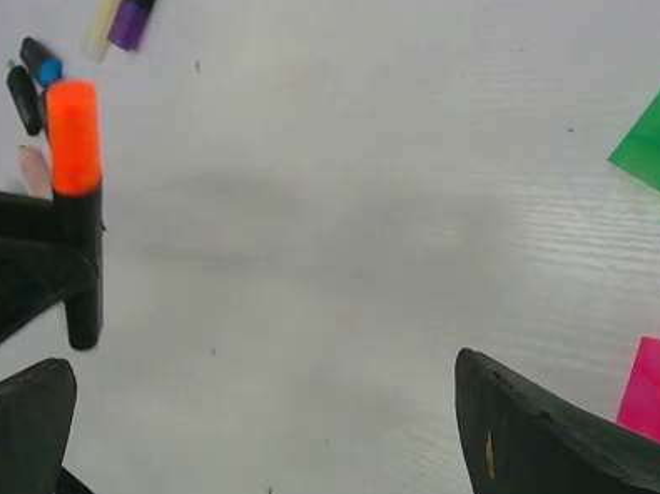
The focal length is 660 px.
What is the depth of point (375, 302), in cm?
30.1
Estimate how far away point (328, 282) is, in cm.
32.3
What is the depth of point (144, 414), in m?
0.439
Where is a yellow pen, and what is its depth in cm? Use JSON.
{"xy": [94, 44], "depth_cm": 51.8}
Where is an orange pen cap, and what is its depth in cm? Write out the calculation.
Position in the image: (72, 99)
Edges: (70, 80), (79, 195)
Size in the image = √((79 − 70)² + (195 − 80)²) = 115 px
Actual size ≈ 3.8 cm
Distance = focal length × actual size ÷ size in the image = 660 × 3.8 ÷ 115 = 21.8 cm
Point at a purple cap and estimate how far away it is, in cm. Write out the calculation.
Position in the image: (127, 27)
Edges: (120, 48), (136, 6)
Size in the image = √((136 − 120)² + (48 − 6)²) = 45 px
Actual size ≈ 3.1 cm
Distance = focal length × actual size ÷ size in the image = 660 × 3.1 ÷ 45 = 45.5 cm
